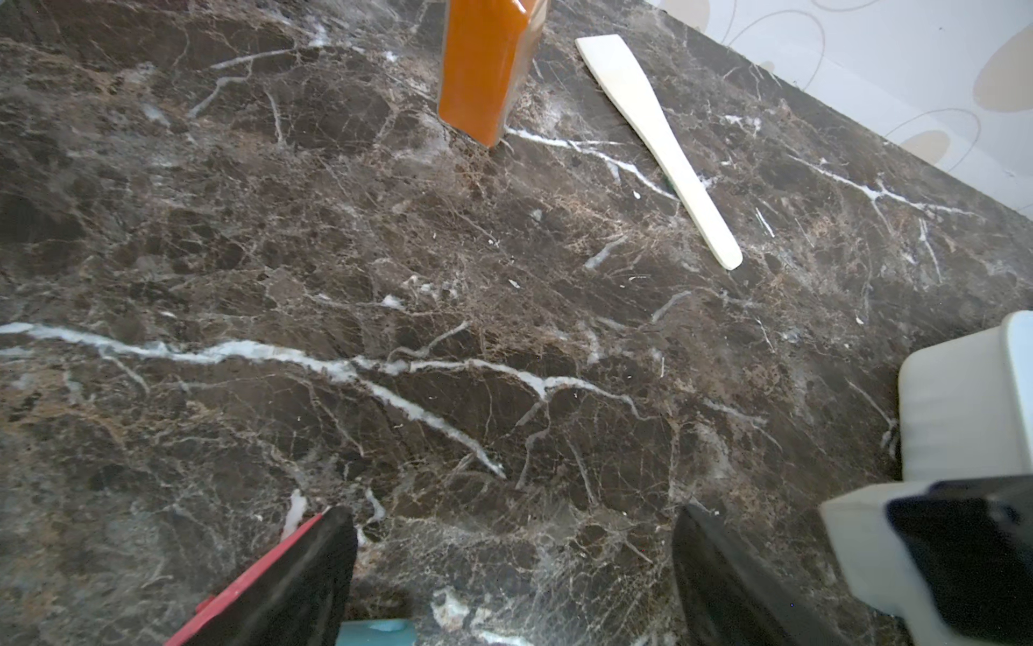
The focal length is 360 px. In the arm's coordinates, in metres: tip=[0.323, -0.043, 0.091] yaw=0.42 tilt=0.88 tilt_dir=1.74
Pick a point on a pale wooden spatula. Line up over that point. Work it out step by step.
Pale wooden spatula: at (611, 61)
Going straight down, the gripper lands at: (461, 504)
Gap right in the picture ≈ 0.106 m
Gap up in the picture ≈ 0.306 m
Picture right, in the arm's axes = (cos(yaw), sin(yaw)) = (cos(0.42), sin(0.42)) = (0.913, 0.408)
Picture up, in the arm's axes = (-sin(yaw), cos(yaw)) = (-0.408, 0.913)
Move = gap right × picture right + gap up × picture up = 0.106 × (0.913, 0.408) + 0.306 × (-0.408, 0.913) = (-0.028, 0.323) m
Target = tip + move = (0.323, -0.043) + (-0.028, 0.323) = (0.295, 0.280) m
Length of the move = √((-0.028)² + 0.323²) = 0.324 m
Lined up to begin with (within 0.02 m)? 0.324 ≥ 0.02, so no
